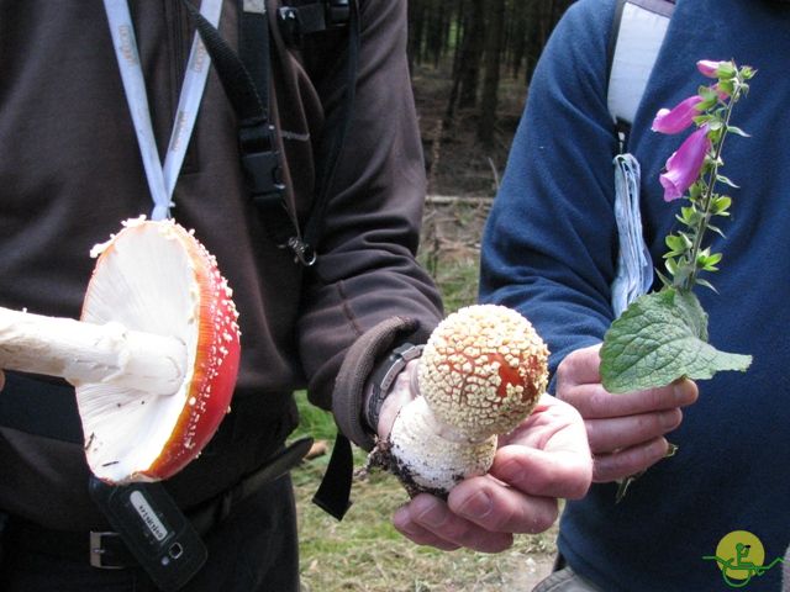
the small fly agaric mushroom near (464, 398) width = 64 mm
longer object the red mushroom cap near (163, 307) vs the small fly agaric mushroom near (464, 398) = The red mushroom cap
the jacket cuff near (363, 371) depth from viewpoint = 827 mm
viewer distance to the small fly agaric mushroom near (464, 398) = 732 mm
